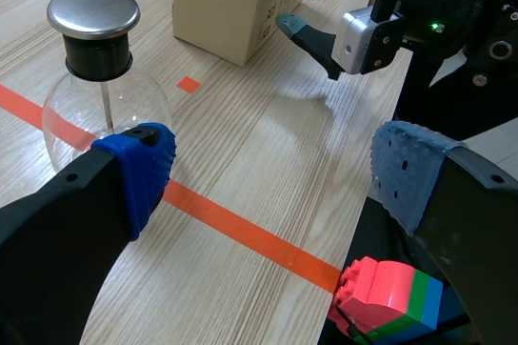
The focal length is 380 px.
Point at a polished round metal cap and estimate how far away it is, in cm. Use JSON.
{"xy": [85, 11], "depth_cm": 20.5}
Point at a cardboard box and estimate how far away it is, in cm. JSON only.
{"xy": [225, 15], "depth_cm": 38.7}
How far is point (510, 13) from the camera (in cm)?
24.6
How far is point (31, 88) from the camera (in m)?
0.361
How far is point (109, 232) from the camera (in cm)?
9.7
